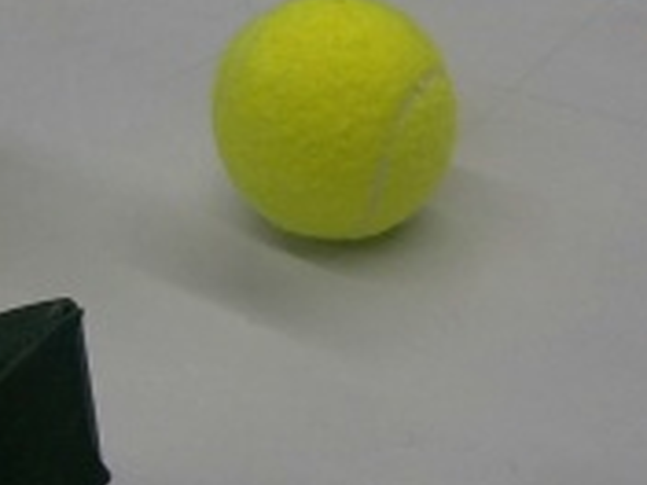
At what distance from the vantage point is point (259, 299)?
0.216 metres

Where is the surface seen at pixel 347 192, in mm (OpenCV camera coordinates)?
(7, -12, 203)

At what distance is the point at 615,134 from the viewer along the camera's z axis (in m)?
0.286

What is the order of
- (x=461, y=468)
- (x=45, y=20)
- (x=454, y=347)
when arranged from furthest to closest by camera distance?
(x=45, y=20) > (x=454, y=347) > (x=461, y=468)

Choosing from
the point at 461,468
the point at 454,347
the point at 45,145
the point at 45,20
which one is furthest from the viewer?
the point at 45,20

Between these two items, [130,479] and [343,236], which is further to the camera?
[343,236]

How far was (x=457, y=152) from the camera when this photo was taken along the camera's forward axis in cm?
27.8

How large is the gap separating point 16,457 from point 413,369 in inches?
4.99

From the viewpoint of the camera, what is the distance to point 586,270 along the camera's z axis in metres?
0.222

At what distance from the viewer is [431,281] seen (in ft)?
0.722

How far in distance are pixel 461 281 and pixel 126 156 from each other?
0.414 ft

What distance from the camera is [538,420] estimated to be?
177mm

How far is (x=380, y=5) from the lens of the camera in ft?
0.693

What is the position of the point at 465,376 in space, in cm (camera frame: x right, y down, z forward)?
(3.4, 3.3, 18.9)

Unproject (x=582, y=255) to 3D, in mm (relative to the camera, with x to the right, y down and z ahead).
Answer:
(76, 4, 227)

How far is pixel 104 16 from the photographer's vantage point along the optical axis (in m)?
0.386

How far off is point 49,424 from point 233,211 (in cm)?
17.2

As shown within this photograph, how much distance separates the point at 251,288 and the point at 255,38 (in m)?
0.064

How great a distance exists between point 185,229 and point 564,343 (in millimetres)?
115

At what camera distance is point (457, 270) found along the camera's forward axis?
224 millimetres

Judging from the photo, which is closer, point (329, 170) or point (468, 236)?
point (329, 170)

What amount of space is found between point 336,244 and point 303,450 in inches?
3.04
